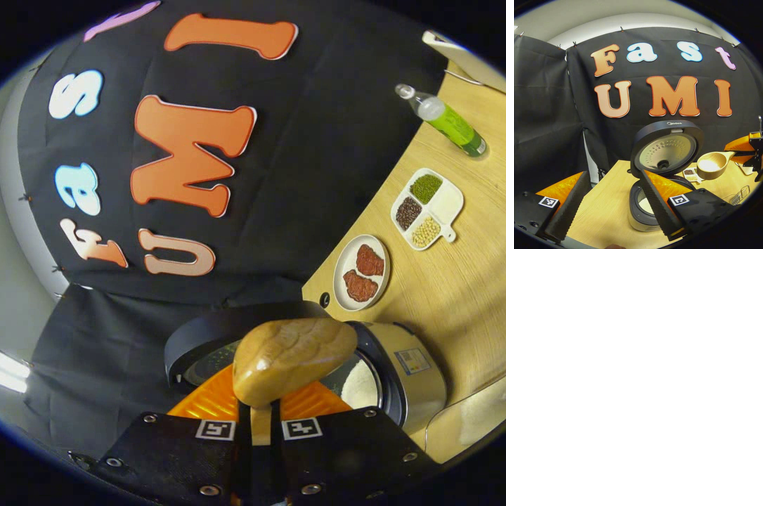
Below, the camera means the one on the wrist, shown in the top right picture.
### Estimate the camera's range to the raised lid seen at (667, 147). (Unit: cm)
Roughly 32 centimetres.

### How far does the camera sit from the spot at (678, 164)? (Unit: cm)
Roughly 38 centimetres.

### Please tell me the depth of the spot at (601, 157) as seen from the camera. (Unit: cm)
Roughly 110 centimetres.

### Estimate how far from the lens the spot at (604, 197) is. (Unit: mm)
Roughly 395 millimetres.

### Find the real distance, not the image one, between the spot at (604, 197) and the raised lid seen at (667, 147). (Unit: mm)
Roughly 394 millimetres.

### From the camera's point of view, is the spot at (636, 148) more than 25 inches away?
Nope.

